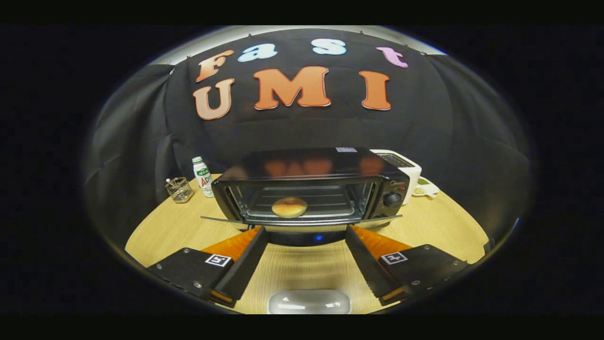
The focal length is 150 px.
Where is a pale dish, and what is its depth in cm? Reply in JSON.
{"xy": [424, 189], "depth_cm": 47.7}
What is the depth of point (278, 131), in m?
0.821
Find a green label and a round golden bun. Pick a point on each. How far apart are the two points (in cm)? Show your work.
Green label: pixel (202, 177), depth ≈ 50.5 cm
Round golden bun: pixel (289, 207), depth ≈ 31.4 cm
Offset across the image ≈ 37.6 cm
Depth offset = 50.5 - 31.4 = 19.1 cm
Total distance = √(offset across the image² + depth offset²) = √(37.6² + 19.1²) = 42.2 cm
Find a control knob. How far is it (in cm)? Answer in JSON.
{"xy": [391, 199], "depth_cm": 24.3}
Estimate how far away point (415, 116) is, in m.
0.680
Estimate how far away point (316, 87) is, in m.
0.679
